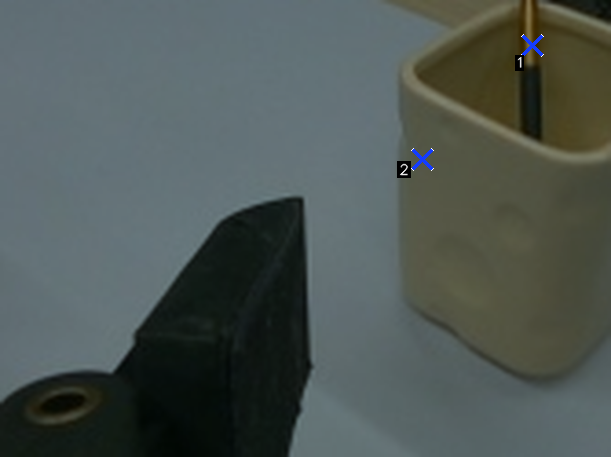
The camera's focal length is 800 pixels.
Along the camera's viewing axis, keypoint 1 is 28.1 cm out.
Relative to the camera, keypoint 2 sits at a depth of 26.0 cm.
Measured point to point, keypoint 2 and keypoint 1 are 6.6 cm apart.
